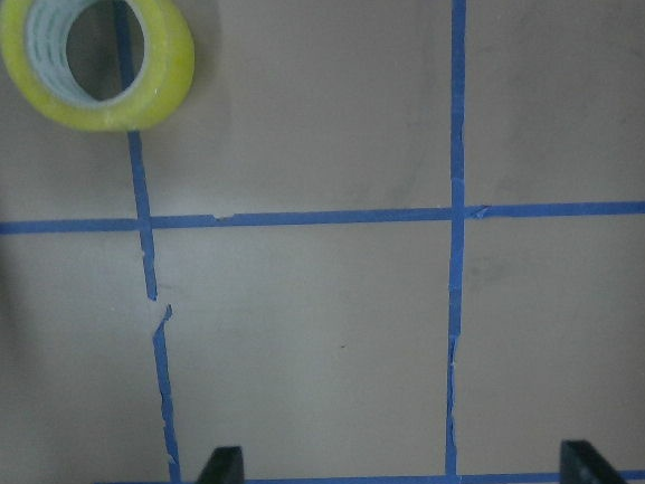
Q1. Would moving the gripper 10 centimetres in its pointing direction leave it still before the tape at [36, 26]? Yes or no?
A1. yes

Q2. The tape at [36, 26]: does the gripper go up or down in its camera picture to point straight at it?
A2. up

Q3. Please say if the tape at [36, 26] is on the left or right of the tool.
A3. left

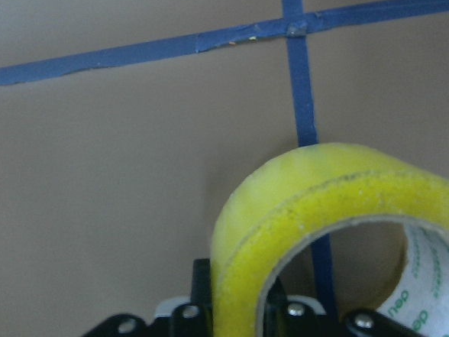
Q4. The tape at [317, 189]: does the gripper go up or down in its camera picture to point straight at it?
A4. up

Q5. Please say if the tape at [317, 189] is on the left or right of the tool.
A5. right

